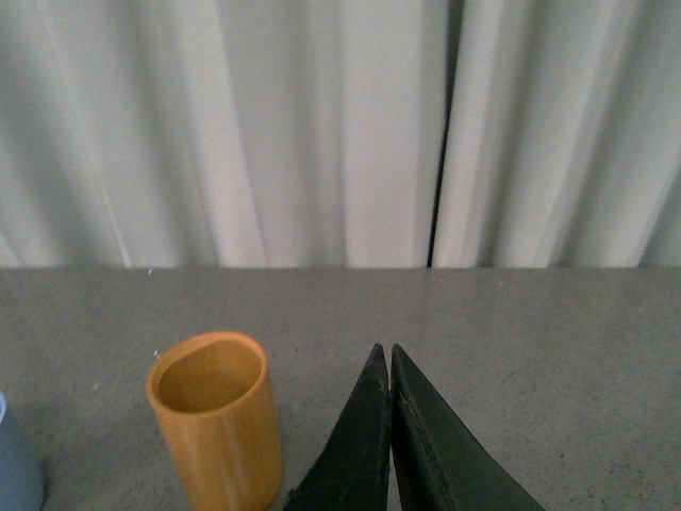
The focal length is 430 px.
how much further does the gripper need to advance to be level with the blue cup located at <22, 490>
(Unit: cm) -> Roughly 11.1 centimeters.
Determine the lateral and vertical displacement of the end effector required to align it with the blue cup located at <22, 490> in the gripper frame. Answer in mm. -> In the gripper's own frame, pointing the fingers straight at the blue cup located at <22, 490> calls for a shift of 248 millimeters to the left and 238 millimeters down.
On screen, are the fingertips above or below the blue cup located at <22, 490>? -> In the 2D image, the fingertips are above the blue cup located at <22, 490>.
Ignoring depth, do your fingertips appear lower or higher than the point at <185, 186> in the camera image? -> The fingertips are lower in the camera image.
